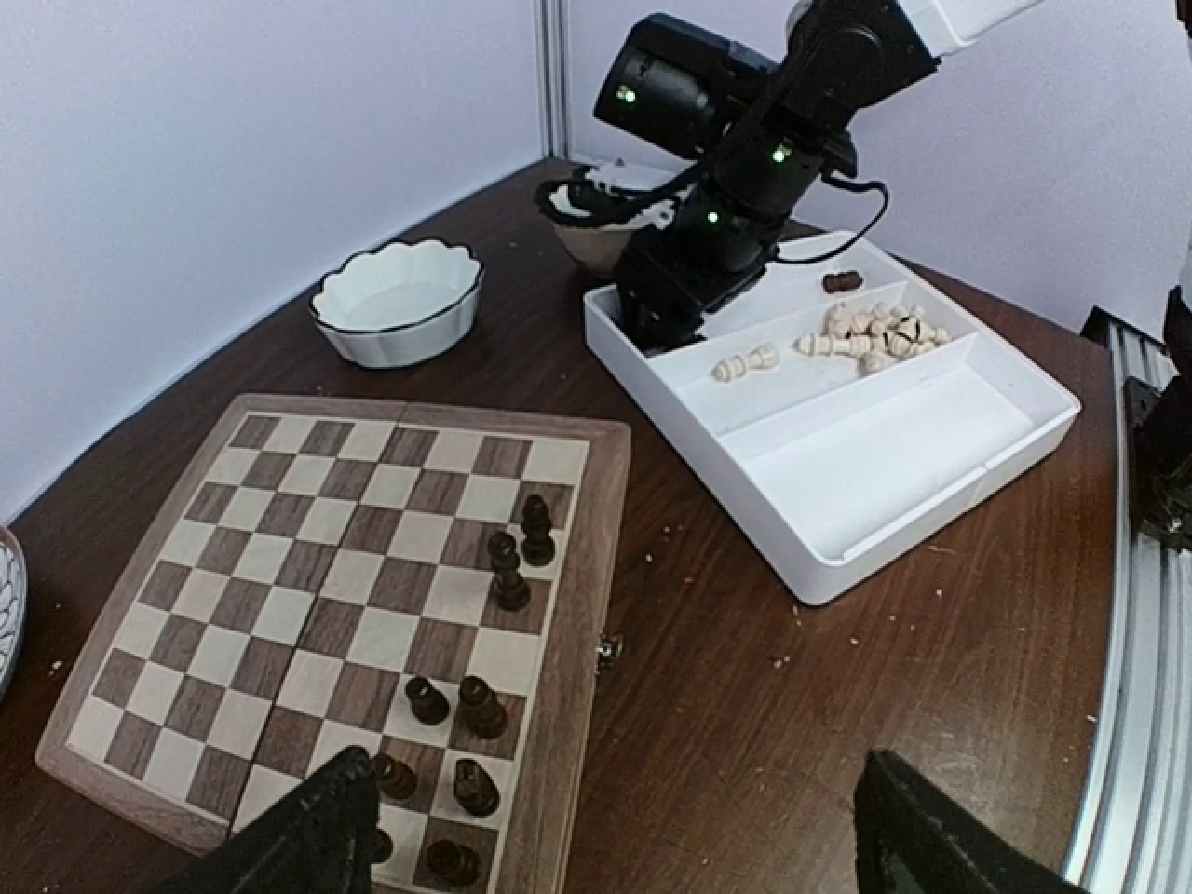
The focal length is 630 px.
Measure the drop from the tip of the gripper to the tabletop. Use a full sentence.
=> The fingertips are 180 mm off the tabletop.
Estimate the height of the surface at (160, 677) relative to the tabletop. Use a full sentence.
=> Measured up from the tabletop, the surface at (160, 677) is at 25 mm.
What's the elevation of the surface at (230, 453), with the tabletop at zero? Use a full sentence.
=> Measured up from the tabletop, the surface at (230, 453) is at 26 mm.
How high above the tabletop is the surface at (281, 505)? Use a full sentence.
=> Measured up from the tabletop, the surface at (281, 505) is at 26 mm.
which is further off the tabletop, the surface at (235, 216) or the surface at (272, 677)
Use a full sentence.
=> Of the surface at (235, 216) and the surface at (272, 677), the surface at (235, 216) is higher.
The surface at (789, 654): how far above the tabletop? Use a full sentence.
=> The surface at (789, 654) is 0 mm above the tabletop.
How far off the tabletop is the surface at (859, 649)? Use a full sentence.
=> The surface at (859, 649) is 0 mm above the tabletop.
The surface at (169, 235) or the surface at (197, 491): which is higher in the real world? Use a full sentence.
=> Of the surface at (169, 235) and the surface at (197, 491), the surface at (169, 235) is higher.
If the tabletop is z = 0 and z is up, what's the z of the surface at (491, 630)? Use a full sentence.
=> Relative to the tabletop, the height of the surface at (491, 630) is 25 mm.
